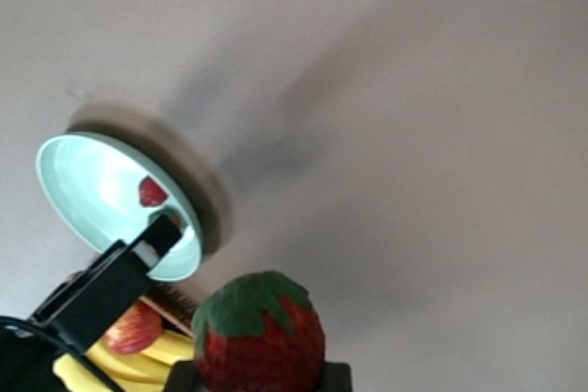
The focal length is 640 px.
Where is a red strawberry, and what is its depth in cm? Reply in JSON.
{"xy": [257, 350], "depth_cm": 14.0}
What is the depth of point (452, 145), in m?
0.437
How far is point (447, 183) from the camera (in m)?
0.461
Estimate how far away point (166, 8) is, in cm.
47.1
